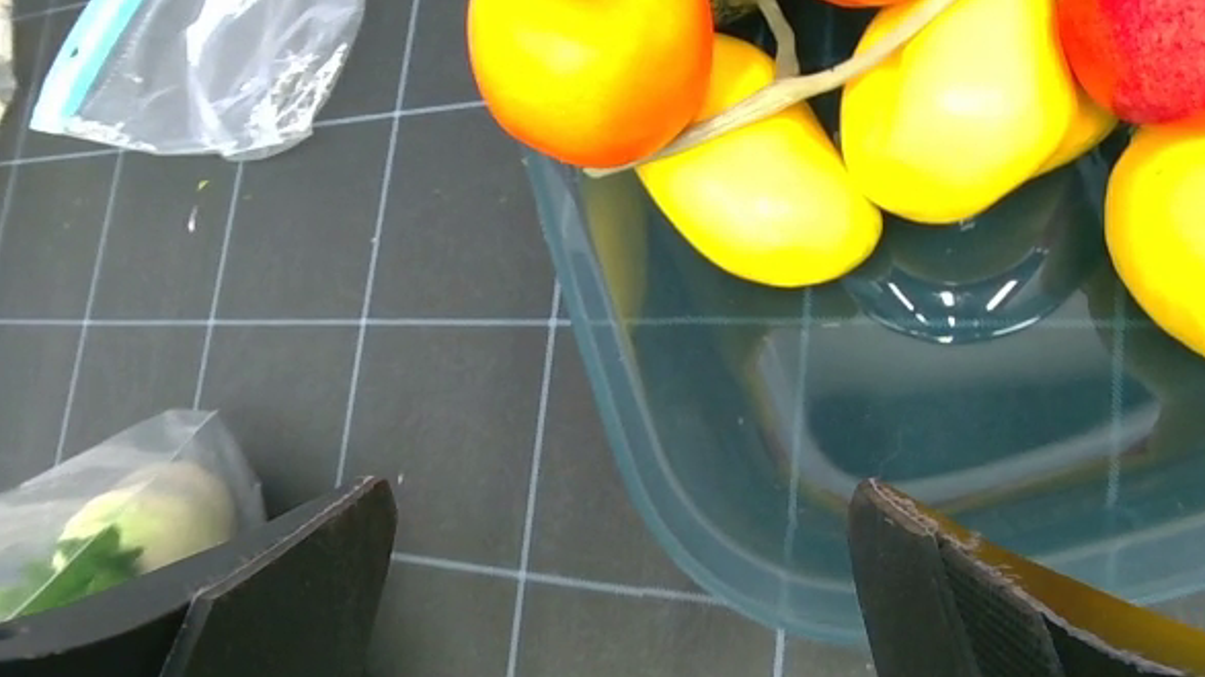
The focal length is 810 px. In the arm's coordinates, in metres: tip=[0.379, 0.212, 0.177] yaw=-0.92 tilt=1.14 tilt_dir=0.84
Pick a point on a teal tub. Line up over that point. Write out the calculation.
Teal tub: pixel (793, 513)
Where the gripper would land: (739, 537)
Gap right in the image ≈ 0.000 m
Gap up in the image ≈ 0.013 m
Image right, in the arm's axes = (cos(yaw), sin(yaw)) = (cos(-0.92), sin(-0.92)) = (0.606, -0.796)
Image up, in the arm's axes = (-sin(yaw), cos(yaw)) = (0.796, 0.606)
Move = gap right * image right + gap up * image up = 0.000 * (0.606, -0.796) + 0.013 * (0.796, 0.606) = (0.010, 0.008) m
Target = tip + move = (0.379, 0.212) + (0.010, 0.008) = (0.389, 0.220) m
Distance to move = sqrt(0.010^2 + 0.008^2) = 0.013 m
Lined up before the move (within 0.02 m)? 0.013 < 0.02, so yes
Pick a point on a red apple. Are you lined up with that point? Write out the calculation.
Red apple: pixel (1183, 11)
Where the gripper would land: (739, 537)
Gap right in the image ≈ 0.118 m
Gap up in the image ≈ 0.117 m
Image right, in the arm's axes = (cos(yaw), sin(yaw)) = (cos(-0.92), sin(-0.92)) = (0.606, -0.796)
Image up, in the arm's axes = (-sin(yaw), cos(yaw)) = (0.796, 0.606)
Move = gap right * image right + gap up * image up = 0.118 * (0.606, -0.796) + 0.117 * (0.796, 0.606) = (0.165, -0.023) m
Target = tip + move = (0.379, 0.212) + (0.165, -0.023) = (0.544, 0.189) m
Distance to move = sqrt(0.165^2 + (-0.023)^2) = 0.167 m
Lined up (within 0.02 m)? 0.167 >= 0.02, so no
